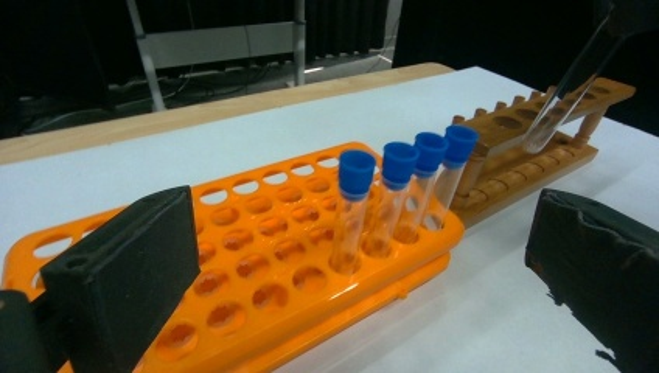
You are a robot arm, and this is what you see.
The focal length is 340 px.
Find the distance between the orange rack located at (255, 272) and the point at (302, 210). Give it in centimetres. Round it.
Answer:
5 centimeters
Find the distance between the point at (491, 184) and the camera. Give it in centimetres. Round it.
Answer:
31 centimeters
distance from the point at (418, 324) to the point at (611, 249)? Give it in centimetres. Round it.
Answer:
17 centimeters
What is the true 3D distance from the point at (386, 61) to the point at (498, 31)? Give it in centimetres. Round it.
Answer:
147 centimeters
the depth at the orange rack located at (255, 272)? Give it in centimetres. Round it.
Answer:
18 centimeters
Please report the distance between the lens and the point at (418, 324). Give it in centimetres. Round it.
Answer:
21 centimeters
